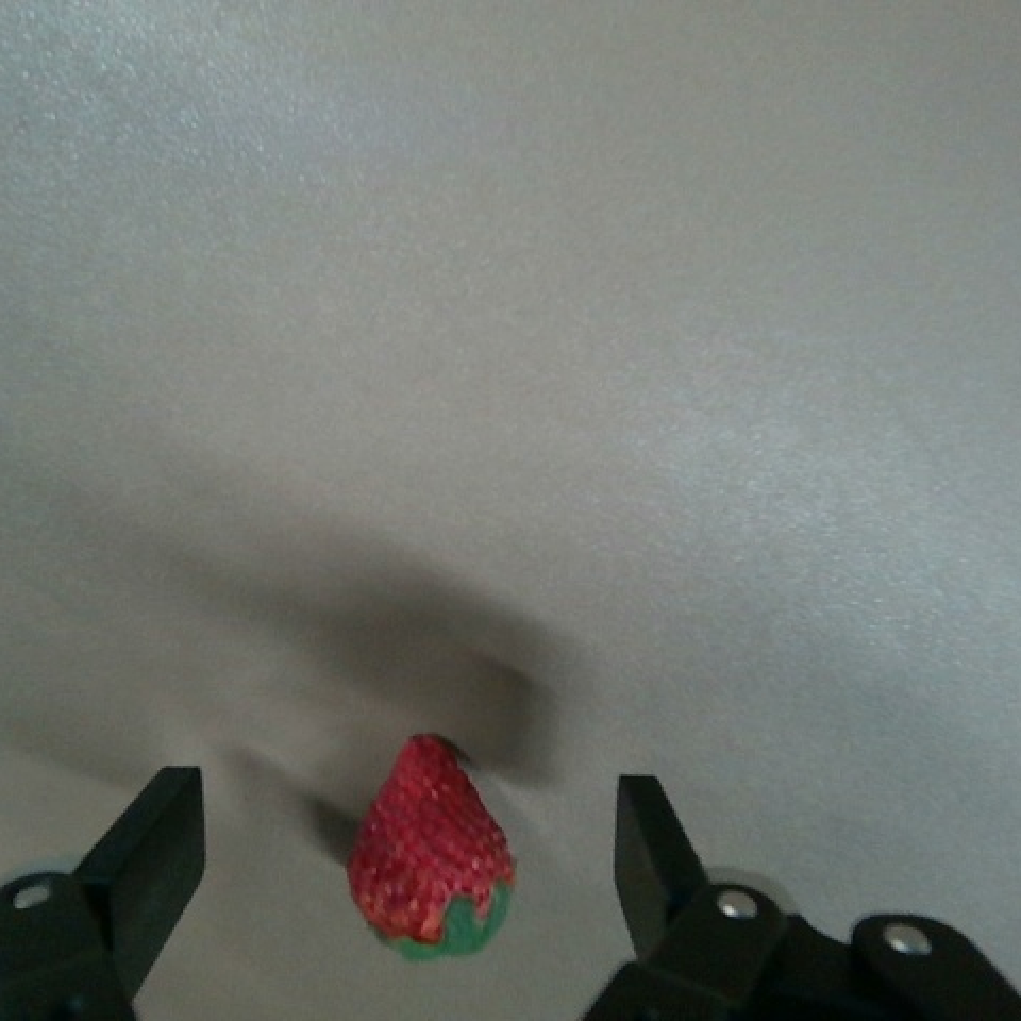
Would a 6 centimeters slot accommodate the red strawberry @ (428, 871) widthwise? Yes or no?
Yes
What depth does the camera see the red strawberry @ (428, 871) at, in centimeters? Just the number.
14.7
